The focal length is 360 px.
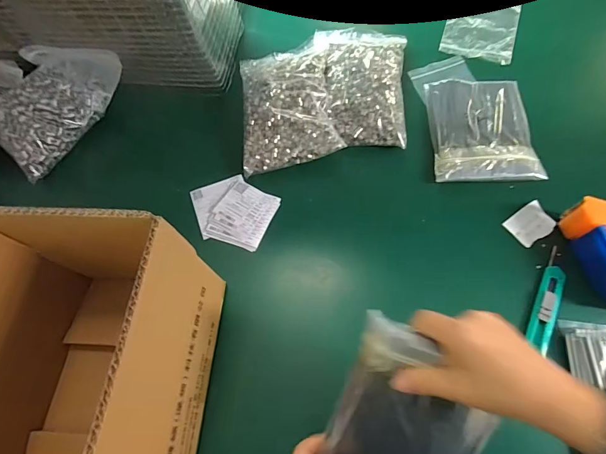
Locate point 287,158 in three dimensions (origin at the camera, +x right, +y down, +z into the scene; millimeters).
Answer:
(-20, -99, 518)

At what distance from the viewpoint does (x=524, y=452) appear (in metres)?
0.372

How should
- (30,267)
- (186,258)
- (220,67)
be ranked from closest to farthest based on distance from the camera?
(186,258), (30,267), (220,67)

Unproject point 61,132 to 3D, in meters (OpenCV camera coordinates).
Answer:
(-0.348, -0.138, 0.559)

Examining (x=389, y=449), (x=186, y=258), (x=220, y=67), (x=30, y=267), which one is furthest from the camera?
(x=220, y=67)

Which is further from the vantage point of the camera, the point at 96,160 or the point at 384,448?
the point at 96,160

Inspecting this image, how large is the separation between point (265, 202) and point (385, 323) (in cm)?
28.0

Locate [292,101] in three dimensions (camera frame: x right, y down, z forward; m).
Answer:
(-0.013, -0.184, 0.530)

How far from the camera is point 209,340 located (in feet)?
1.351

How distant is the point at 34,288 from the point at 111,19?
1.190 feet

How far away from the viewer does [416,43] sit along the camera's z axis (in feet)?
2.047

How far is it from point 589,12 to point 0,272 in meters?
2.457

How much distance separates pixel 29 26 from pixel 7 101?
4.73 inches

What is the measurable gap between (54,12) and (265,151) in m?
0.346

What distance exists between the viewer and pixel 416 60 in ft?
1.974

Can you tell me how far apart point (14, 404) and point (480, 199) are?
583 mm

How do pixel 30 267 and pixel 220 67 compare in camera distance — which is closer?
pixel 30 267

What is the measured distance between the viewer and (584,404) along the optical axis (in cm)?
20.4

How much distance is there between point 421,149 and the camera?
1.710ft

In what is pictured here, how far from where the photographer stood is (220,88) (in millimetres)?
607

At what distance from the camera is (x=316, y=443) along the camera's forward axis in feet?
1.123

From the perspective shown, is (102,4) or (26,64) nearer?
(102,4)

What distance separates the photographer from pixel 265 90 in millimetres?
537
